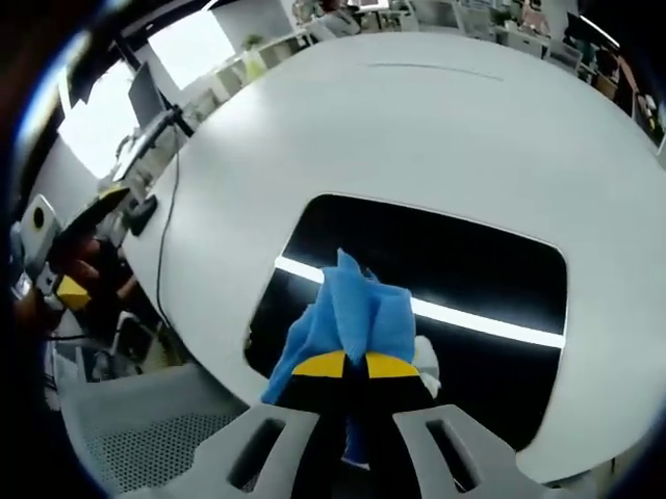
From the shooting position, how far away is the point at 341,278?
0.13 metres

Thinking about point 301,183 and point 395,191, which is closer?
point 395,191

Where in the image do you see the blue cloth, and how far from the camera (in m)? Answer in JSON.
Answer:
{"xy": [353, 312], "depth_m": 0.116}

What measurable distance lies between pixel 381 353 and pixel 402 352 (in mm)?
12

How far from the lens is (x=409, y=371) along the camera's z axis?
83 mm

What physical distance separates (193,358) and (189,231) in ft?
0.54

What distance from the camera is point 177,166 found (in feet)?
1.23

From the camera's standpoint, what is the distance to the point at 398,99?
0.812 ft

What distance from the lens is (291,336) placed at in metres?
0.13

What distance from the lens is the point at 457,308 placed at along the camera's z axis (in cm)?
12.4

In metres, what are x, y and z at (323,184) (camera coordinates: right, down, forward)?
(-0.020, -0.067, 0.202)

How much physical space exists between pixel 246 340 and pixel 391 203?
0.16 meters

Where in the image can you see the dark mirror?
[458,260]

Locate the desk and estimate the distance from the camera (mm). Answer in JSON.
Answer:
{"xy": [416, 125], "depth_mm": 211}

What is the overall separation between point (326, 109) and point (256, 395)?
1.164 ft

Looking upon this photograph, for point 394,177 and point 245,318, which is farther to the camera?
point 394,177

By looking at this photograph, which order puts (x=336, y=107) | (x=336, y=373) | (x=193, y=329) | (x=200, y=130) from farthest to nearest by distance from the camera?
1. (x=200, y=130)
2. (x=336, y=107)
3. (x=193, y=329)
4. (x=336, y=373)

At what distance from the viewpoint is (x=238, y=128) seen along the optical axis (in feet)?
1.11

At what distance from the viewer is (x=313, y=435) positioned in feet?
0.16

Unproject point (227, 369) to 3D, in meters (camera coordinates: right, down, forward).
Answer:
(-0.098, 0.097, 0.148)
